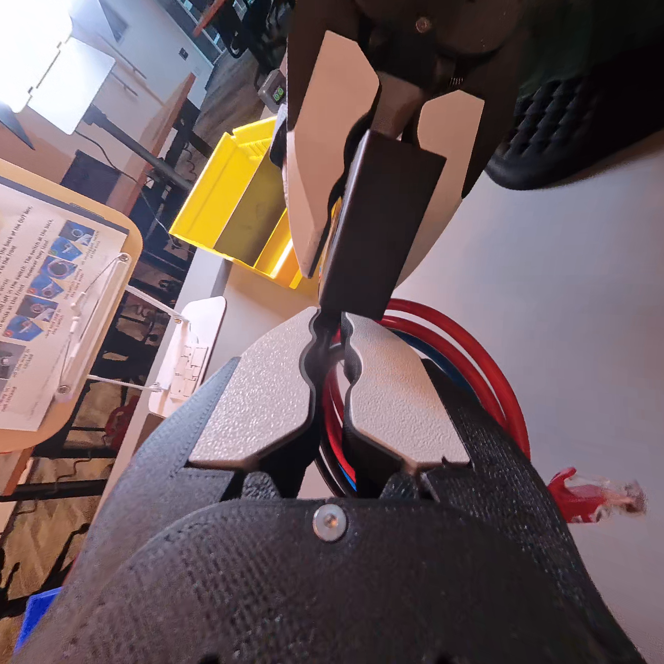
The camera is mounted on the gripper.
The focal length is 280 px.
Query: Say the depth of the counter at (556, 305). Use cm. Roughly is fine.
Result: Looks like 21 centimetres.
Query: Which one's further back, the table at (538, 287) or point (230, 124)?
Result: The more distant is point (230, 124).
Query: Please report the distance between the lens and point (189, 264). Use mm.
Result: 2108 millimetres from the camera.
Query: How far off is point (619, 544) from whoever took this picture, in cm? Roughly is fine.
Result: Point (619, 544) sits about 15 centimetres away.
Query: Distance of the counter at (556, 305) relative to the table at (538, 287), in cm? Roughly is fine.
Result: About 2 centimetres apart.
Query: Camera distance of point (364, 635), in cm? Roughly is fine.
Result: Close to 4 centimetres.
